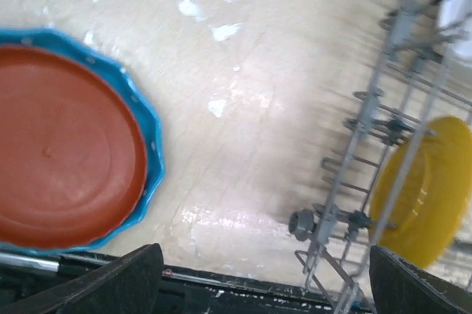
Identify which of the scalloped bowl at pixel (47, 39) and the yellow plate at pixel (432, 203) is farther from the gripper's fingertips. The scalloped bowl.
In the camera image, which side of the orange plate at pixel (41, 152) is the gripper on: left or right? Right.
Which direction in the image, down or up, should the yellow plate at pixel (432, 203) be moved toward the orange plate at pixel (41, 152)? Up.
